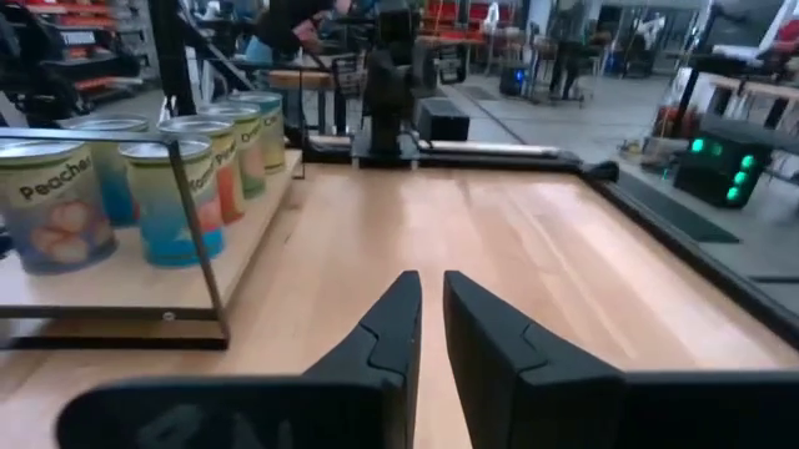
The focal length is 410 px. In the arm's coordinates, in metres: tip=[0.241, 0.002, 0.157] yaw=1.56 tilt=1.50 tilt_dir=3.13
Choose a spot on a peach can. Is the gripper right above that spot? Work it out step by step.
Peach can: at (55, 213)
Going straight down, the gripper lands: below the picture
Offset right in the picture ≈ -0.275 m
Offset up in the picture ≈ 0.193 m
Picture right, in the arm's axes = (cos(yaw), sin(yaw)) = (cos(1.56), sin(1.56)) = (0.011, 1.000)
Picture up, in the arm's axes = (-sin(yaw), cos(yaw)) = (-1.000, 0.011)
Move = offset right * picture right + offset up * picture up = -0.275 * (0.011, 1.000) + 0.193 * (-1.000, 0.011) = (-0.196, -0.273) m
Target = tip + move = (0.241, 0.002) + (-0.196, -0.273) = (0.045, -0.271) m
Length of the move = sqrt((-0.196)^2 + (-0.273)^2) = 0.336 m
Lined up (within 0.02 m)? 0.336 >= 0.02, so no
